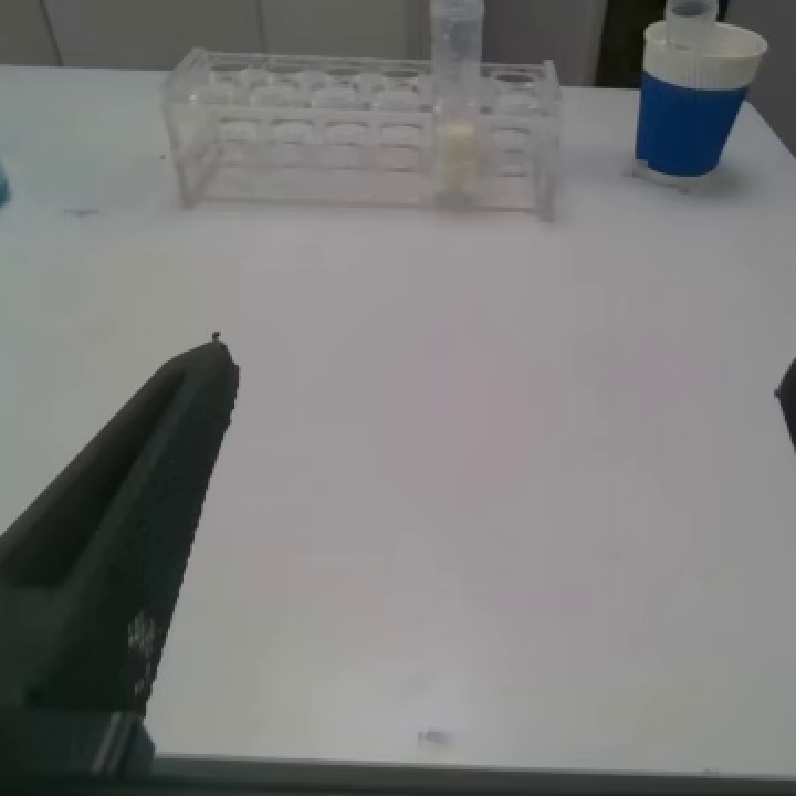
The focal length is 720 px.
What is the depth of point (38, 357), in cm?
34.9
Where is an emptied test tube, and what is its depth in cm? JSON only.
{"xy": [456, 184], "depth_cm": 45.9}
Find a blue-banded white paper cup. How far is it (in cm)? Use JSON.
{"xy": [697, 80], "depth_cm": 44.8}
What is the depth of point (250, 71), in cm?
45.1
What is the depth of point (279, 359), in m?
0.35
